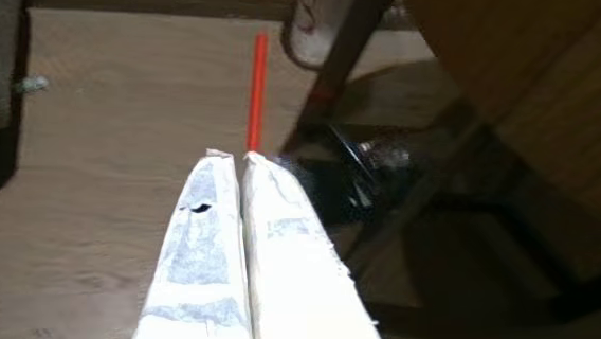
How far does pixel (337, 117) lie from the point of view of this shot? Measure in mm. 960
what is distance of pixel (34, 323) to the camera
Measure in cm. 76.4
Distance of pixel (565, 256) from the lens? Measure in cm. 93.9
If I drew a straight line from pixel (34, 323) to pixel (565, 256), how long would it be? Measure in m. 0.666
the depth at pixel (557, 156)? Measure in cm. 34.8
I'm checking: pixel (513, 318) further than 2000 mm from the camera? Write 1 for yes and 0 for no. 0
